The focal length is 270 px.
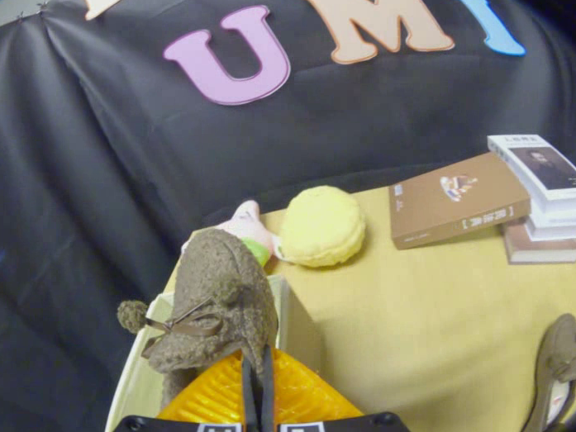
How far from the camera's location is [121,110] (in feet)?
2.106

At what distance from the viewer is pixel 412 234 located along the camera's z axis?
43.7cm

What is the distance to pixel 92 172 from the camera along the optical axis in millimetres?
603

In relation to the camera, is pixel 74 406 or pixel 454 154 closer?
pixel 74 406

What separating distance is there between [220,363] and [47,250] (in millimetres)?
675

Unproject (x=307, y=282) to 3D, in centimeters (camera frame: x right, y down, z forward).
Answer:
(3.7, 13.6, 47.6)

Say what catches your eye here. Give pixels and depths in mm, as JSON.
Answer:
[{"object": "fuzzy brown shoe", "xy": [213, 310], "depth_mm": 129}, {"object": "table", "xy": [453, 326], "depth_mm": 311}, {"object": "round yellow cushion", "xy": [322, 226], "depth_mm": 450}, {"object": "brown book", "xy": [457, 201], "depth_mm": 417}, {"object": "pink plush toy", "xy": [245, 227], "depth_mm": 522}, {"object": "storage box", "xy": [135, 384], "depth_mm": 204}]

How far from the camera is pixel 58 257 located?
1.629 ft

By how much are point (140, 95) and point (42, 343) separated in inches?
32.82

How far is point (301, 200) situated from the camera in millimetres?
523

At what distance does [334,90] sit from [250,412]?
72.4 cm

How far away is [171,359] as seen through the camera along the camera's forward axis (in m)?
0.111

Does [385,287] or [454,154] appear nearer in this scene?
[385,287]

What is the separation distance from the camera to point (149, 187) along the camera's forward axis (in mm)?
769

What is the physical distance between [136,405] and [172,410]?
0.227 metres

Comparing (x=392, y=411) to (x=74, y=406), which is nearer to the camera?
(x=392, y=411)

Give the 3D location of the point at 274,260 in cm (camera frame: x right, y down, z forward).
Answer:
(-2.6, 10.4, 54.5)

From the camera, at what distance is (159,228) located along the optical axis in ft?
2.559
